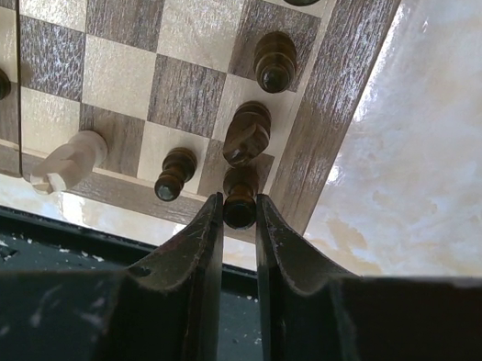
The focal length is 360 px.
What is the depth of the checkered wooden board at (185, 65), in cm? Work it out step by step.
True size: about 12.3 cm
Edges: (21, 65), (309, 65)
Size in pixels = 309 - 21 = 288 px
Distance from the camera = focal length * true size / size in pixels = 360 * 12.3 / 288 = 15.4 cm
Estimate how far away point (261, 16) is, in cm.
13.8
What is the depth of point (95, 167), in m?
0.17
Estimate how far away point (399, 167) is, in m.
0.19
